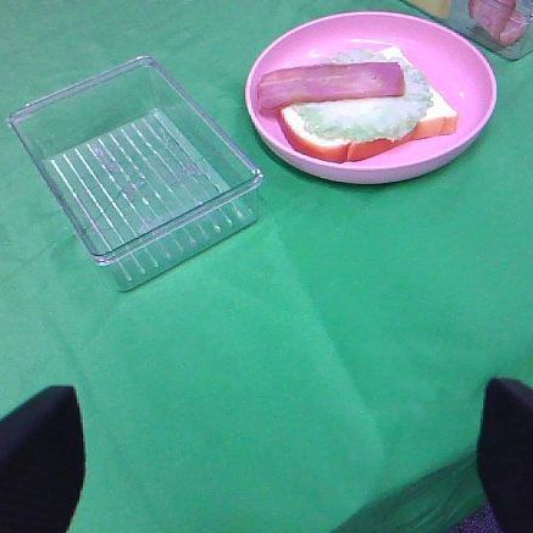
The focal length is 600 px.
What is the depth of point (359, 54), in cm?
54.8
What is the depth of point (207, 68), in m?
0.595
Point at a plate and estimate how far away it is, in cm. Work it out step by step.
Location: (450, 61)
Endpoints: (245, 97), (495, 97)
Span in the image = 495 − 245 = 250 px
Actual span ≈ 20.7 cm
Depth = focal length × actual span / span in the image = 600 × 20.7 / 250 = 49.7 cm
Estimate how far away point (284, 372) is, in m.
0.393
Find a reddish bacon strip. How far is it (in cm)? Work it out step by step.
Location: (326, 82)
Endpoints: (258, 91), (403, 75)
Span in the image = √((403 − 258)² + (91 − 75)²) = 146 px
Actual span ≈ 12.6 cm
Depth = focal length × actual span / span in the image = 600 × 12.6 / 146 = 51.8 cm
